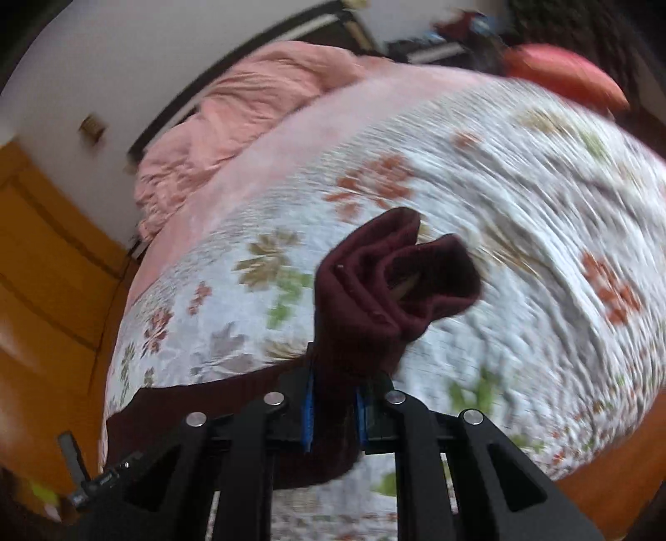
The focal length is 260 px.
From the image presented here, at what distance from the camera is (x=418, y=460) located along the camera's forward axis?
0.159 feet

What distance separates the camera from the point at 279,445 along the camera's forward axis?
0.062 metres

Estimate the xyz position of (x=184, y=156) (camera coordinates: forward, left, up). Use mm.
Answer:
(1036, 771, 658)

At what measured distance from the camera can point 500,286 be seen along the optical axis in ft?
0.671

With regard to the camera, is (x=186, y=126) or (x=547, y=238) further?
(x=186, y=126)

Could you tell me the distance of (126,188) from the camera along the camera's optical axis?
5.183ft

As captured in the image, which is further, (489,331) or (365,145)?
(365,145)

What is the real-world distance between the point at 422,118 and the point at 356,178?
22.5cm

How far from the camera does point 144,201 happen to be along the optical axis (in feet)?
3.631

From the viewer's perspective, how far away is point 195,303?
0.488 m

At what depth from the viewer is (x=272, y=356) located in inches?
12.19

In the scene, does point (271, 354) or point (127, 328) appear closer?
point (271, 354)

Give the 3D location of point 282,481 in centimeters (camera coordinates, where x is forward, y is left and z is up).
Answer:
(19.2, 5.0, -19.5)

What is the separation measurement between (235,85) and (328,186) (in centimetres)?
108.4

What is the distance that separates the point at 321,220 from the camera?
408 mm

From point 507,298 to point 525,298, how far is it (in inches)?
0.75

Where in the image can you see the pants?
(386, 283)

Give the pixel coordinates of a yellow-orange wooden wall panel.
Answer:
[50, 271]

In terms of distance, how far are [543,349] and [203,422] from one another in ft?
0.765
